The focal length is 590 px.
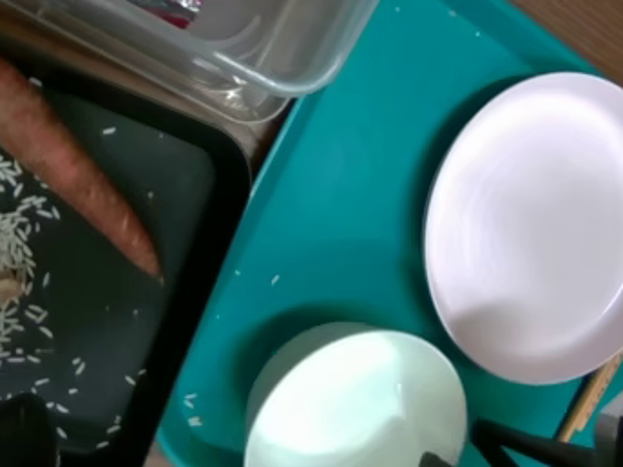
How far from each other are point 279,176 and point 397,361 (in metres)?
0.117

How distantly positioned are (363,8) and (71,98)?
0.489ft

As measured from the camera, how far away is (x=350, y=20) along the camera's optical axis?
0.195 m

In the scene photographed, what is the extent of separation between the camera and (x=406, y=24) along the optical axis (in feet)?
1.028

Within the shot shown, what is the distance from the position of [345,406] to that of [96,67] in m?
0.214

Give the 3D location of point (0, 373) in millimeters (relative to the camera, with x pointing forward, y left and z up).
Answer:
(283, 145, -66)

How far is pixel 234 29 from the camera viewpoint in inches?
11.23

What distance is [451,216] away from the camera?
1.110 feet

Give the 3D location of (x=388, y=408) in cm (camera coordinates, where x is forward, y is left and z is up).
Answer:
(32.9, -4.3, -9.7)

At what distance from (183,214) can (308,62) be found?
12.1 cm

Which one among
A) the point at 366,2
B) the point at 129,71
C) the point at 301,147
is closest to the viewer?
the point at 366,2

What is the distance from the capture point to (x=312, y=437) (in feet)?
1.054

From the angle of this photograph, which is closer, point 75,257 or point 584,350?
point 75,257

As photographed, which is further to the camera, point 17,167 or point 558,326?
point 558,326

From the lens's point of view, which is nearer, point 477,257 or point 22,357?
point 22,357

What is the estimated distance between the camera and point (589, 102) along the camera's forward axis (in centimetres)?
35.1

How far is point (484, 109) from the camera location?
1.065ft

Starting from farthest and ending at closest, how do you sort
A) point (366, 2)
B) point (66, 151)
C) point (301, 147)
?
point (301, 147)
point (66, 151)
point (366, 2)

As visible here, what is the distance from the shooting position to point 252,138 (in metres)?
0.296

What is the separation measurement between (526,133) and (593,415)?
0.662 ft

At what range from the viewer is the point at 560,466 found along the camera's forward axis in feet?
0.946

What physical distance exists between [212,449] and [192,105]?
0.178 metres

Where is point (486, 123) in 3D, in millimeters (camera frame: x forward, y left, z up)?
(335, -101, 64)
